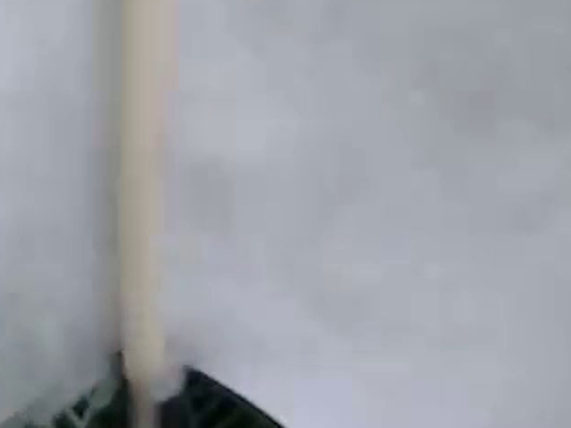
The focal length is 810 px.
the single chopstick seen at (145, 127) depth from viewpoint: 10.4 cm.
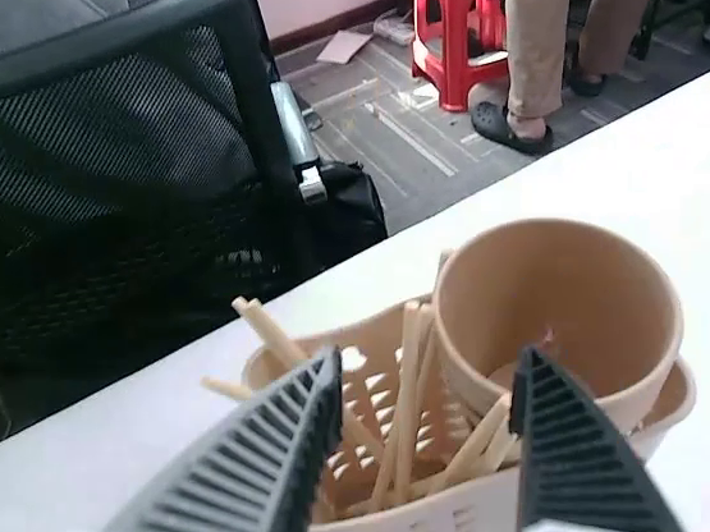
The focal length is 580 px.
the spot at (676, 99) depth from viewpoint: 53.0 cm.
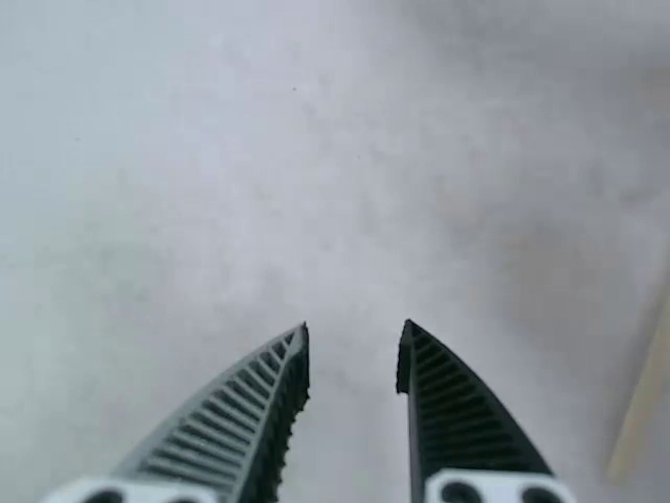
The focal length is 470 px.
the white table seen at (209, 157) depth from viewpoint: 18.5 cm.
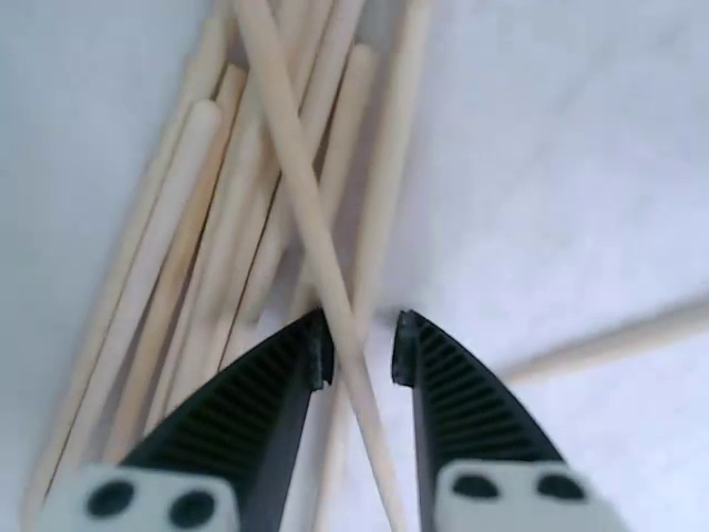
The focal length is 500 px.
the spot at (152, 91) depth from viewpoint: 10.2 cm.
